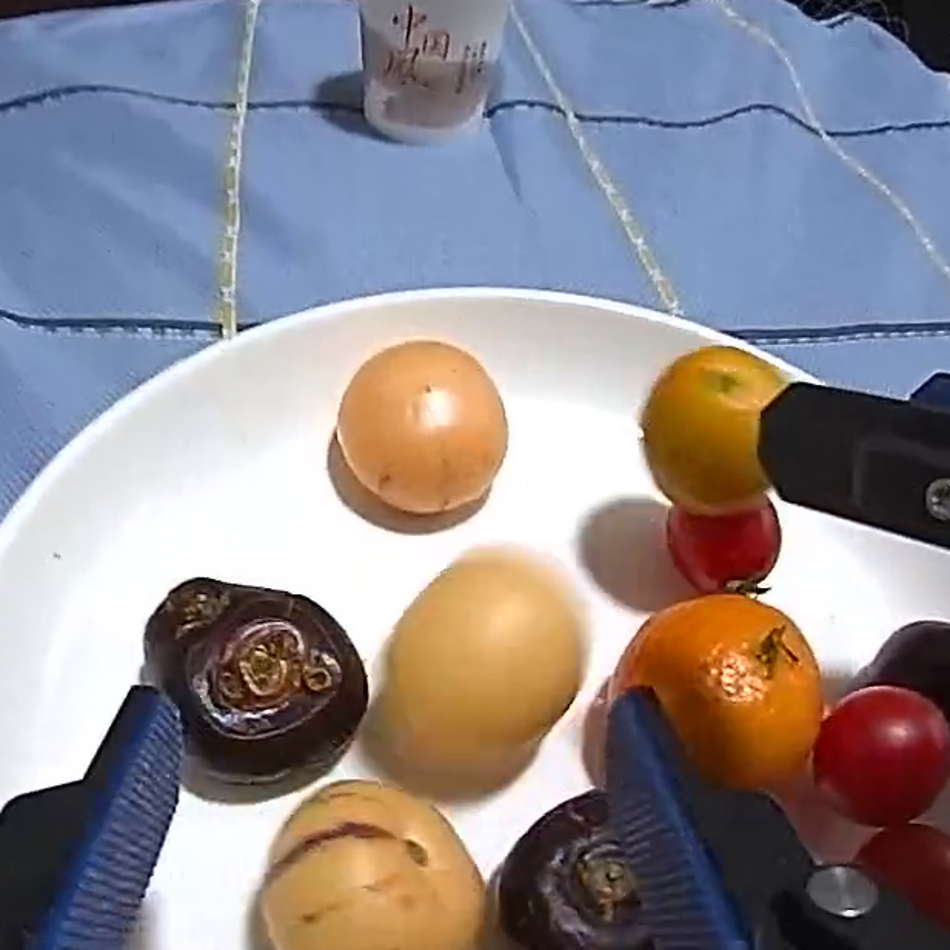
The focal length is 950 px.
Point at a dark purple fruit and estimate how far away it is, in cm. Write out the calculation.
Location: (256, 679)
Opposite edges: (146, 670), (365, 705)
Apparent size = sqrt((365 - 146)**2 + (705 - 670)**2) = 222 px
True size ~ 4.4 cm
Depth = focal length * true size / apparent size = 950 * 4.4 / 222 = 18.8 cm
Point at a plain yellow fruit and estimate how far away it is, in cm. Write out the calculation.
Location: (481, 676)
Opposite edges: (399, 620), (556, 724)
Apparent size = sqrt((556 - 399)**2 + (724 - 620)**2) = 188 px
True size ~ 3.7 cm
Depth = focal length * true size / apparent size = 950 * 3.7 / 188 = 18.7 cm
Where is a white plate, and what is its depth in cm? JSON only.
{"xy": [94, 538], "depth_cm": 20.5}
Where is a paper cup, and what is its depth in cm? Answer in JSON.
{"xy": [434, 31], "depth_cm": 35.1}
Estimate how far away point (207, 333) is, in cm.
29.8
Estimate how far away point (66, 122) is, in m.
0.38
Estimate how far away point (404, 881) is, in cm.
14.7
